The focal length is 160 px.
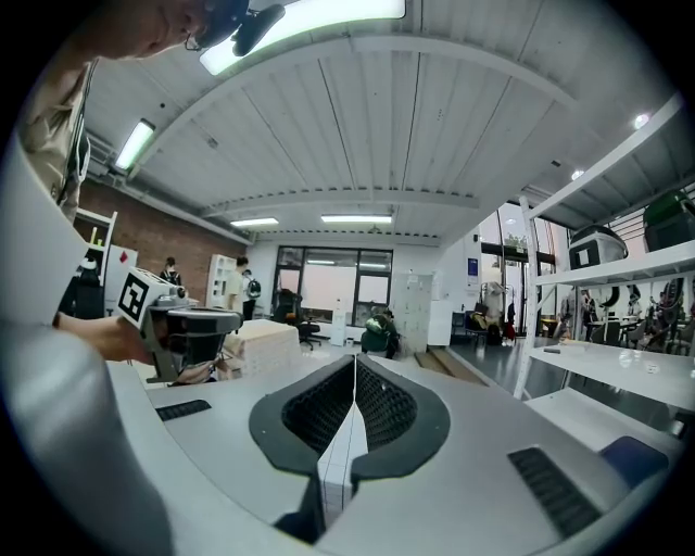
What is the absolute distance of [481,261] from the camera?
3.80m

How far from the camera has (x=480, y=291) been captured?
12.215ft

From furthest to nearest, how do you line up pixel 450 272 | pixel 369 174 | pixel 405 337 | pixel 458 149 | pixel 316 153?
pixel 450 272 → pixel 405 337 → pixel 369 174 → pixel 316 153 → pixel 458 149

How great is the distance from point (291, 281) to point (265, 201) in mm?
2684

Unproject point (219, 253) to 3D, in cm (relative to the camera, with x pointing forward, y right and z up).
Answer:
(391.7, -386.1, 67.3)

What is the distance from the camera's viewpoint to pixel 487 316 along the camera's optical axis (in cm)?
352.1

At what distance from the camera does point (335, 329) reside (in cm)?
385.3

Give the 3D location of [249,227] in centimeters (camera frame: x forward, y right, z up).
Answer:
(436.4, -318.4, 150.1)

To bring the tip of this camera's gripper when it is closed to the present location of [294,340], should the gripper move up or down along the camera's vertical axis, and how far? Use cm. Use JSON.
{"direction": "down", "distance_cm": 77.2}

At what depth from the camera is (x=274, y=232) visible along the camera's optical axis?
4.81m

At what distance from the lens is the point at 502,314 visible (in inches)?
133.89

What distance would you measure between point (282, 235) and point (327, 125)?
3.95 meters

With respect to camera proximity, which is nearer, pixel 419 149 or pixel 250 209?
pixel 419 149

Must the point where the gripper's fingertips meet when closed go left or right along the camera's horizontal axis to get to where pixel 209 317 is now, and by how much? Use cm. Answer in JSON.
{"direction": "left", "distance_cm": 19.1}

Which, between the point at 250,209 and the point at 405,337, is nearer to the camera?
the point at 250,209

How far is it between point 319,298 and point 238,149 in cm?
394.0

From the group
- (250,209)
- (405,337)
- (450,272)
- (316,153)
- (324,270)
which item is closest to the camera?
(316,153)

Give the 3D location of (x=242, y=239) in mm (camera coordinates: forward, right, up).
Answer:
(4377, -3405, 1146)

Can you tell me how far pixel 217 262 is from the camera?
3.67 meters

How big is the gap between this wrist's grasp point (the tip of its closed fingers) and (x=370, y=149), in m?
2.18

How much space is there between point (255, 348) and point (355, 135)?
94.89 inches

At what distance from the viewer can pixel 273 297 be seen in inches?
184.88

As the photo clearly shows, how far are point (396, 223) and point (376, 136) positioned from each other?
227.0 centimetres

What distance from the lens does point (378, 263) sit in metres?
4.54

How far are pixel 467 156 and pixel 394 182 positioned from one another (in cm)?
105.6

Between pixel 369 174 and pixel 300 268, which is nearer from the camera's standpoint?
pixel 369 174

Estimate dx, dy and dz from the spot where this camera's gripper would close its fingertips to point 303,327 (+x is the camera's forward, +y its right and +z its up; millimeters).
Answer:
(3427, -1142, -1091)
